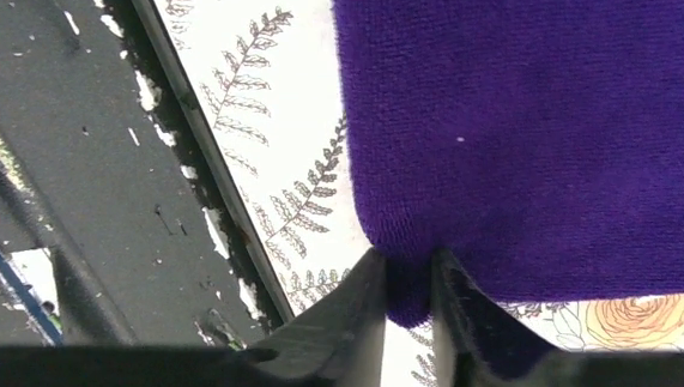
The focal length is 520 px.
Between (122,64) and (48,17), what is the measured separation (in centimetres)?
1.8

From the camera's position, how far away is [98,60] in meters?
0.13

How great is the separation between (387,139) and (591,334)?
0.10 m

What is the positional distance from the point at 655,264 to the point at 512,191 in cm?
4.9

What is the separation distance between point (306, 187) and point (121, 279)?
6.3 cm

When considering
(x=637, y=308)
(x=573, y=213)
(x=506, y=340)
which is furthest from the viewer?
(x=637, y=308)

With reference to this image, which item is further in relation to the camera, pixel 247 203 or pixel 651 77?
pixel 247 203

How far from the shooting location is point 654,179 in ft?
0.42

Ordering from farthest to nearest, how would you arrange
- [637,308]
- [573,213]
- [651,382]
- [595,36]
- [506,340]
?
[637,308], [573,213], [595,36], [506,340], [651,382]

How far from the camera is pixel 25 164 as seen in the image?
0.475 feet

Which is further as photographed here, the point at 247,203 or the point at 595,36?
the point at 247,203

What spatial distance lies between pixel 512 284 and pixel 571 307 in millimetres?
28

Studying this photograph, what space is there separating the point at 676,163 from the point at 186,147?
0.423 feet

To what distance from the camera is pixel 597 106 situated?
0.12 meters

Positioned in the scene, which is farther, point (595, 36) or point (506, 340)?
point (595, 36)

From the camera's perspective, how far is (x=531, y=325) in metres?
0.16

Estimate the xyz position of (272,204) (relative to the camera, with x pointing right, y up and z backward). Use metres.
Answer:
(-0.019, -0.003, -0.147)

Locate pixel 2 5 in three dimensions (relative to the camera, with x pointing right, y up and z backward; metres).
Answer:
(-0.076, 0.042, -0.126)

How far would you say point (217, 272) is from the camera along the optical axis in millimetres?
158

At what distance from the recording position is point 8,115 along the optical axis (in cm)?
13.9

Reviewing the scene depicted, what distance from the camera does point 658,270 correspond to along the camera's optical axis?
13.9cm

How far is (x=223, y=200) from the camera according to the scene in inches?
5.79

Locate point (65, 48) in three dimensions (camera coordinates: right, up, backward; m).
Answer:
(-0.064, 0.034, -0.130)
